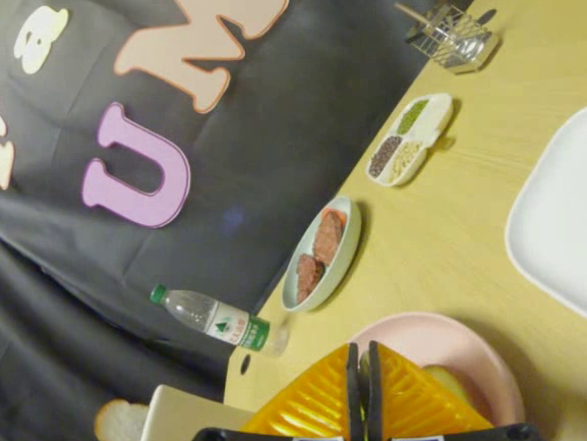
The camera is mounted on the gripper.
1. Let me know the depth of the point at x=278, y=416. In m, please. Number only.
0.089
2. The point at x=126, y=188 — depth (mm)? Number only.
825
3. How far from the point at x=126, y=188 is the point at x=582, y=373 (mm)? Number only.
954
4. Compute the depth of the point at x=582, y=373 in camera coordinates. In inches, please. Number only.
3.8
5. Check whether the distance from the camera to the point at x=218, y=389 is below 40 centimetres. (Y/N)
N.
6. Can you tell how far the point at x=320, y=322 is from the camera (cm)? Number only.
42.4
